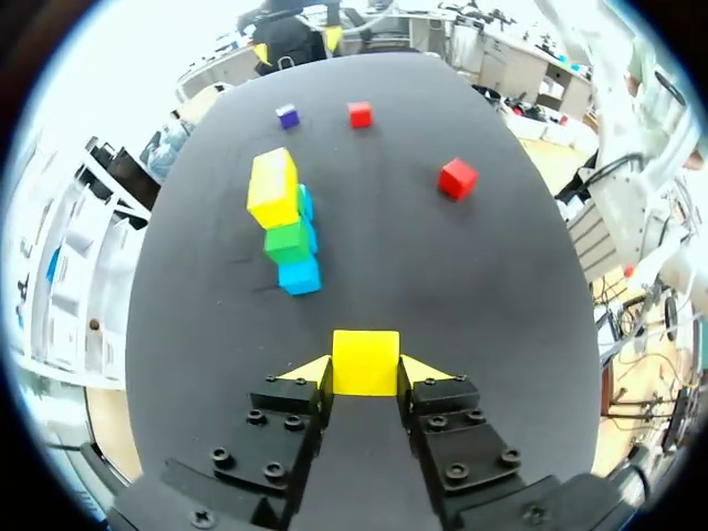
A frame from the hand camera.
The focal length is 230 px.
Question: What's the distance from my viewpoint to the surface at (277, 209)?
Answer: About 0.163 metres

Question: whether the surface at (510, 164) is farther from the viewer than the surface at (455, 334)
Answer: Yes

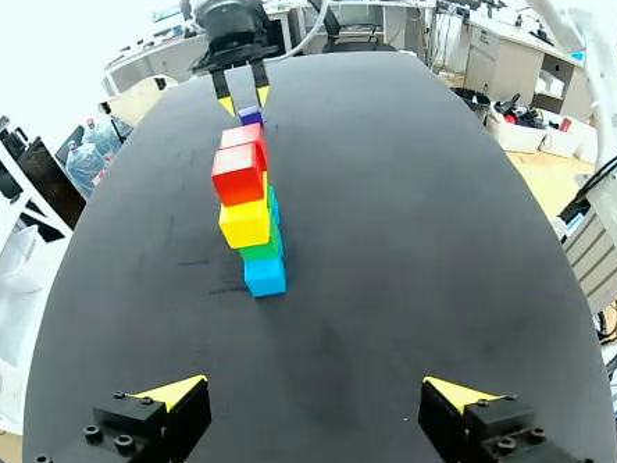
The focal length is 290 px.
Question: What's the distance from my viewpoint to the surface at (342, 177)?
Answer: About 0.348 metres

Question: whether the surface at (300, 399) is farther from the viewer than the surface at (298, 294)
Answer: No

